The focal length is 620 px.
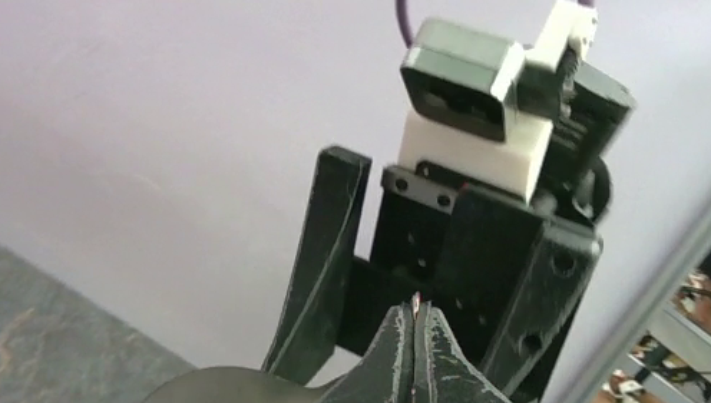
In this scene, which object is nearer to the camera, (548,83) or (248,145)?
(548,83)

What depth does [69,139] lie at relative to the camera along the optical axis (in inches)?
35.14

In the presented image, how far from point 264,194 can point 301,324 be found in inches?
24.58

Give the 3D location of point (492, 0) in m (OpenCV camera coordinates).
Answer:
(0.174, -0.253, 0.786)

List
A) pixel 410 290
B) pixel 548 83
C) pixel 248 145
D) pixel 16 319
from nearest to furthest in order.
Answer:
pixel 548 83 < pixel 410 290 < pixel 16 319 < pixel 248 145

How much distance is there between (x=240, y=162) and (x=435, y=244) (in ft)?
2.05

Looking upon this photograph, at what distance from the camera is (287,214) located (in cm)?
85.9

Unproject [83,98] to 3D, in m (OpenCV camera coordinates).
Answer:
(-0.360, -0.136, 0.883)

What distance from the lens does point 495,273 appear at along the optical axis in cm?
24.7

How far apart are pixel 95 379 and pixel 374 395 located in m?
0.72

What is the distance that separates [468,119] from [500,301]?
2.97 inches

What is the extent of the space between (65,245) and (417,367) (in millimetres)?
905

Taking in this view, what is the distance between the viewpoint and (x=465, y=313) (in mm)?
258

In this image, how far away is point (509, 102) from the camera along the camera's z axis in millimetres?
222

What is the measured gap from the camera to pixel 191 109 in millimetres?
863

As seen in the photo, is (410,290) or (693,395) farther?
(693,395)

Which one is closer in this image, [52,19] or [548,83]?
[548,83]

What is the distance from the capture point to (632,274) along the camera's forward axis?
0.80 meters

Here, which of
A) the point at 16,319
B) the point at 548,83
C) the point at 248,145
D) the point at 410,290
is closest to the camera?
the point at 548,83

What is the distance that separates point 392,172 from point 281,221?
1.998 feet

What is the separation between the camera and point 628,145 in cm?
77.5

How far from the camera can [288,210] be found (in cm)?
85.8

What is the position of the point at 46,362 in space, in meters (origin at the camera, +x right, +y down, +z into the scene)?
(-0.336, 0.177, 0.704)
